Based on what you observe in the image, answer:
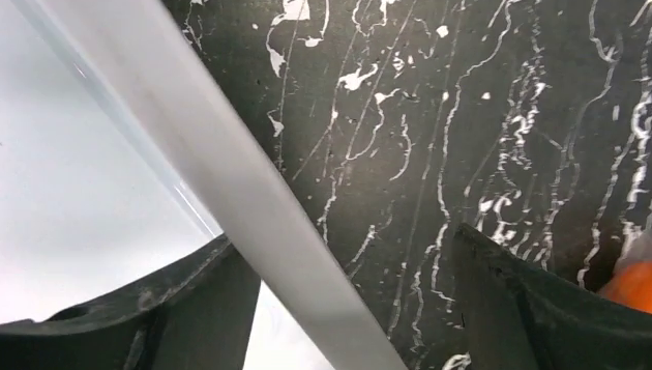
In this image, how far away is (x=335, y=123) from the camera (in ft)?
0.792

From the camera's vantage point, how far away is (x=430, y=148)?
260 millimetres

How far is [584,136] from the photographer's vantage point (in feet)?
0.922

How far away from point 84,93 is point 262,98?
79 mm

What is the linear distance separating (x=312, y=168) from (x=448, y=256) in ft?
0.381

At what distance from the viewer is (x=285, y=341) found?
287mm

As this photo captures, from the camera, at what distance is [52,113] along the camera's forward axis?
20.8 centimetres

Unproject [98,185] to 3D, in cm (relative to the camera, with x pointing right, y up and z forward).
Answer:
(-11.0, 0.0, 22.5)

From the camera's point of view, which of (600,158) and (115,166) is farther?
(600,158)

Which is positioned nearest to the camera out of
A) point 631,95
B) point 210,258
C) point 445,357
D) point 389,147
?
point 210,258

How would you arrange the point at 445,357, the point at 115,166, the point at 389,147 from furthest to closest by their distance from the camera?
the point at 445,357 → the point at 389,147 → the point at 115,166

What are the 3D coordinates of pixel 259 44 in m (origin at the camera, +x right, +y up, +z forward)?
(-0.032, 0.068, 0.217)

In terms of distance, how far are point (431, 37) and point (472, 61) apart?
3.0 centimetres

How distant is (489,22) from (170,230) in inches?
8.07

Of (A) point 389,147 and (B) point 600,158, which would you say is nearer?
(A) point 389,147

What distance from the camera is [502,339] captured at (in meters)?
0.089

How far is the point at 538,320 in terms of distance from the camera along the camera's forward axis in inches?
2.85

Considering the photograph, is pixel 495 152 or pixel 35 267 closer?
pixel 35 267

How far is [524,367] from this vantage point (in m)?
0.078

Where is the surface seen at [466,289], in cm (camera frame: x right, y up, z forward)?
(4.0, -2.9, 12.4)

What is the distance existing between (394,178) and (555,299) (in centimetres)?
18.6

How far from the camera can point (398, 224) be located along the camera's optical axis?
27.6cm

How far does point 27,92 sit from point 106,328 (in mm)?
181
